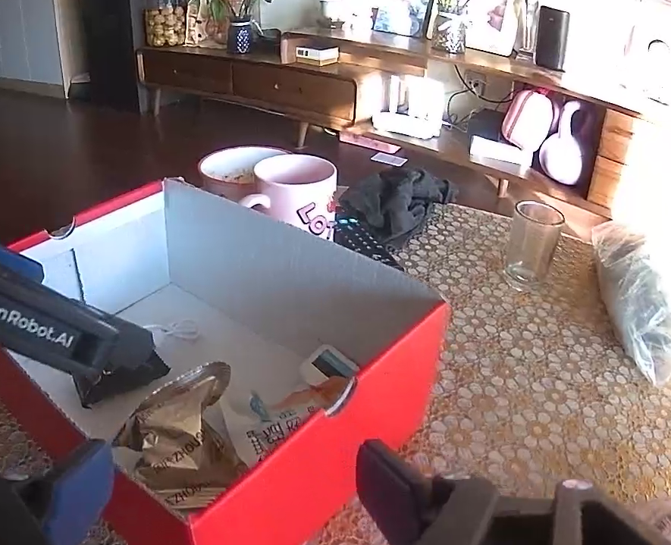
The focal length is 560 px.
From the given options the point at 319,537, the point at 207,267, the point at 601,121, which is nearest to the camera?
the point at 319,537

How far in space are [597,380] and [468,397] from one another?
0.131 meters

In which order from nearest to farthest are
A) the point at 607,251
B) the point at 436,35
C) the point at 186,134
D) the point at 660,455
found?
the point at 660,455, the point at 607,251, the point at 436,35, the point at 186,134

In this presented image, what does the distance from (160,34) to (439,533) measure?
8.714 ft

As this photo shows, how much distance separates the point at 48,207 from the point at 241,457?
1.762m

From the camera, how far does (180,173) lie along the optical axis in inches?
79.15

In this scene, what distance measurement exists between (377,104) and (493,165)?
1.635ft

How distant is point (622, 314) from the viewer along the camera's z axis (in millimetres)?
482

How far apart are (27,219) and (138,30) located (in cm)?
115.9

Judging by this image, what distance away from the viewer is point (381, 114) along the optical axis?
203.0 cm

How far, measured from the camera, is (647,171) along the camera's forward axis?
1460 mm

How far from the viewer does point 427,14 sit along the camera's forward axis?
75.39 inches

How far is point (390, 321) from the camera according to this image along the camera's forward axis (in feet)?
1.241

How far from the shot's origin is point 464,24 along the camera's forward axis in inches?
69.10

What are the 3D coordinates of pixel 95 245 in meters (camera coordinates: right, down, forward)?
(-0.197, -0.025, 0.440)

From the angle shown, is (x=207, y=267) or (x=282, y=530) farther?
(x=207, y=267)

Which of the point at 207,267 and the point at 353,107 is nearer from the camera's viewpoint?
the point at 207,267

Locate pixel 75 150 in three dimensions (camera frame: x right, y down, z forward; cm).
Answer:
(-109.9, -54.7, 222.2)

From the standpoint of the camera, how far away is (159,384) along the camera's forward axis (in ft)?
1.349

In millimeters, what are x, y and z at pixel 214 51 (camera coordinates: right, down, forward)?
(-480, -938, 2225)

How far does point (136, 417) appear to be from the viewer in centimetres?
31.7

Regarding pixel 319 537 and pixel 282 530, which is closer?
pixel 282 530

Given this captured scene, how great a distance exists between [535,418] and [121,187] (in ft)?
5.913
